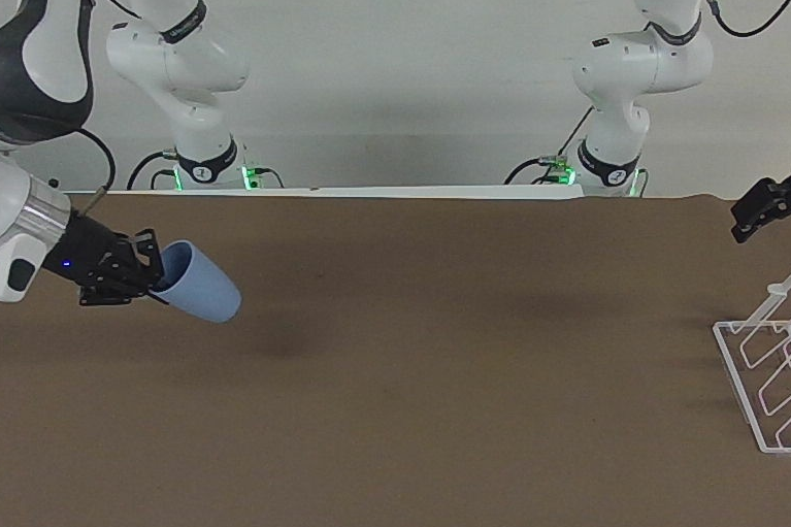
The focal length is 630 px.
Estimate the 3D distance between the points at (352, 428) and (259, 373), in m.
0.177
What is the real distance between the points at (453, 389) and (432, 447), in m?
0.103
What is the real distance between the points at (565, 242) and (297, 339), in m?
0.526
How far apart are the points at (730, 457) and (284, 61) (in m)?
1.407
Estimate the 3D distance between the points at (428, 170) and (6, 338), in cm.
132.7
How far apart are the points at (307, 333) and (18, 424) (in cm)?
45.1
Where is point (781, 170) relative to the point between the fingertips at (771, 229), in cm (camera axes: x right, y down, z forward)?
-5.0, -4.7, -10.3
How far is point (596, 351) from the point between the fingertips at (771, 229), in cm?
34.3
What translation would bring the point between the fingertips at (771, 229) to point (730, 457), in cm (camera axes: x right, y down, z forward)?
3.7, 31.2, 16.7
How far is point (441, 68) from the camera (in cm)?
171.9
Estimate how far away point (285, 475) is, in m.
0.910
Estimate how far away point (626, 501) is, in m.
0.895
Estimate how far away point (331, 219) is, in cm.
120.6
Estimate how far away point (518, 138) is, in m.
1.928
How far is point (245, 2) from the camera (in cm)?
155.2
